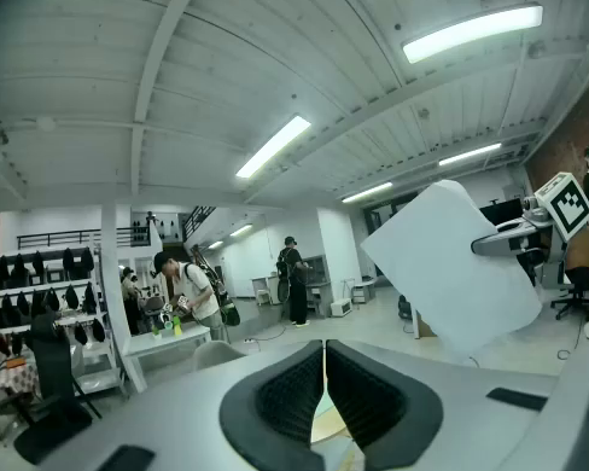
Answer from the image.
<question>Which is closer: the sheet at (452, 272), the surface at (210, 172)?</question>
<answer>the sheet at (452, 272)</answer>
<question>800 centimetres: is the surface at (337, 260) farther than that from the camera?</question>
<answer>no</answer>
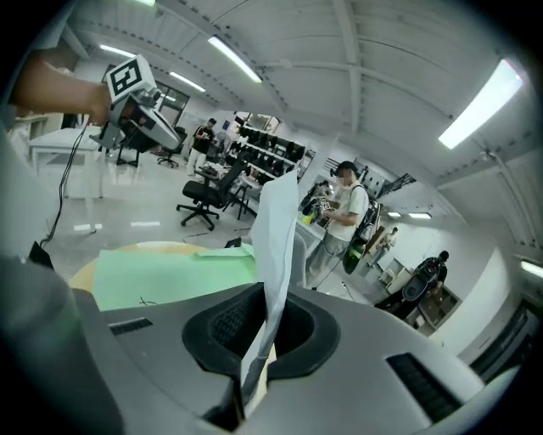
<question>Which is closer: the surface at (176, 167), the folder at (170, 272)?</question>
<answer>the folder at (170, 272)</answer>
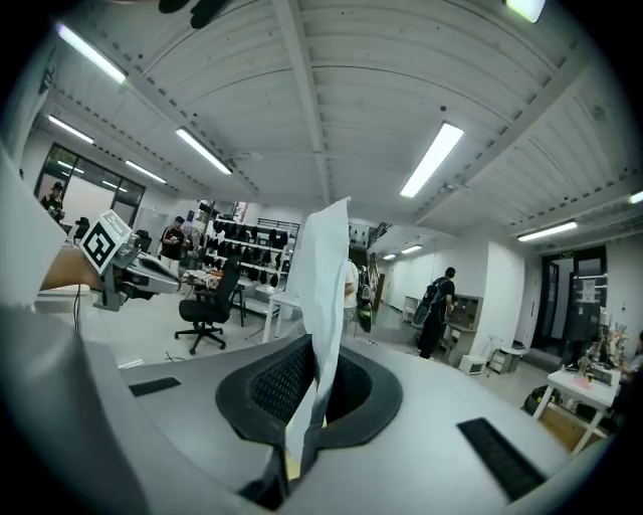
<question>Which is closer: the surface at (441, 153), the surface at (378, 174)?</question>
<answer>the surface at (441, 153)</answer>
